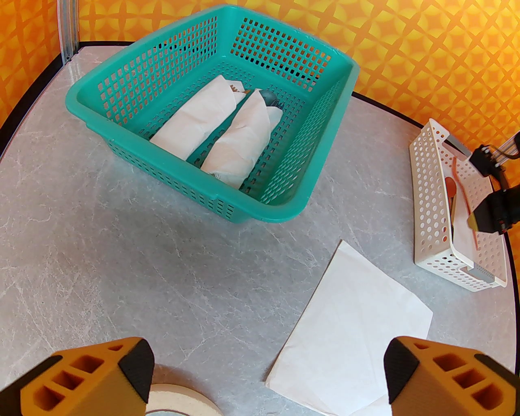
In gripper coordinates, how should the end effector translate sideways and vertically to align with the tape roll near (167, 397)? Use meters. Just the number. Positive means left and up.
[0.073, -0.132]
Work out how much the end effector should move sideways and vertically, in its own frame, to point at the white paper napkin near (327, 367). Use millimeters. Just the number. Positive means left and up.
[-81, -184]
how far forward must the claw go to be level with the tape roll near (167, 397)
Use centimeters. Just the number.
3.2
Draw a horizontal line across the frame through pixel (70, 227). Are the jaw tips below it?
yes
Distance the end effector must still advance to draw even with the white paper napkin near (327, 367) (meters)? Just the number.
0.093
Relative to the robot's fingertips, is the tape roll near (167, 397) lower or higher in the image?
lower
